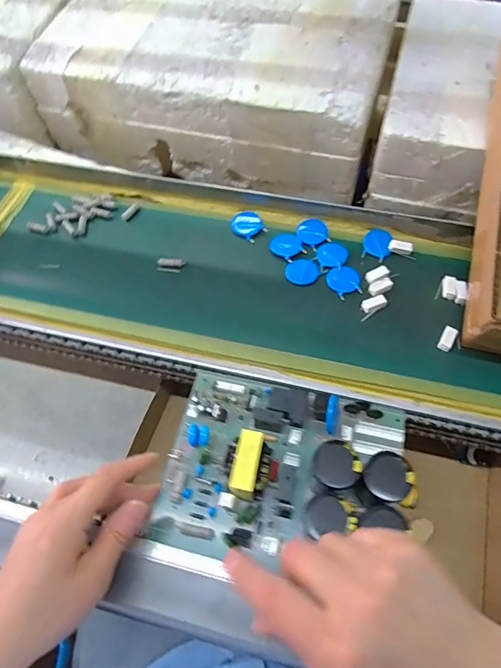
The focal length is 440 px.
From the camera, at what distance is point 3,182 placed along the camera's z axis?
0.543m

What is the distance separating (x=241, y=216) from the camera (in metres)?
0.491

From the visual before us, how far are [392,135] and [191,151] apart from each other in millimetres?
271

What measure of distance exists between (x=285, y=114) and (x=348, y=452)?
1.287 feet

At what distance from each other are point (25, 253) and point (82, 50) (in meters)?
0.295

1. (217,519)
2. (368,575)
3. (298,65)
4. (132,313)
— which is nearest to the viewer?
(368,575)

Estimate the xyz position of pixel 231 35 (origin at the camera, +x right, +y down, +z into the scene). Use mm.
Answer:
(-24, -389, 553)

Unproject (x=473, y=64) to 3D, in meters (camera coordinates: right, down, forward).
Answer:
(0.271, -0.327, 0.510)

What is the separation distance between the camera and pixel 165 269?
460 millimetres

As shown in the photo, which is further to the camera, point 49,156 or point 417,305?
point 49,156

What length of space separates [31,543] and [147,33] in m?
0.605

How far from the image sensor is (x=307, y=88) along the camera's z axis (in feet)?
1.617

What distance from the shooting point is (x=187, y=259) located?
0.465 meters

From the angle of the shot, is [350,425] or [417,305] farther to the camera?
[417,305]

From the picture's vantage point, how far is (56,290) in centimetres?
47.2

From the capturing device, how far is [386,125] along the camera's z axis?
0.479 metres

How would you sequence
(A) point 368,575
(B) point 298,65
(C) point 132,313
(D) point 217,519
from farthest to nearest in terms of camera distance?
(B) point 298,65 → (C) point 132,313 → (D) point 217,519 → (A) point 368,575

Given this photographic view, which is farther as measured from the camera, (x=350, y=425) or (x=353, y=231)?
(x=353, y=231)

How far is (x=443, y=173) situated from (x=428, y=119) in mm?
65

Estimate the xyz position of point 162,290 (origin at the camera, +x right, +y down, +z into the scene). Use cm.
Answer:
(-9.2, -4.7, 46.0)

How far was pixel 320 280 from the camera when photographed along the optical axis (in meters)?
0.442

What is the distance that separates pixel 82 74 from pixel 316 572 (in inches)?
23.36

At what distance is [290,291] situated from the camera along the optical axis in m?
0.445
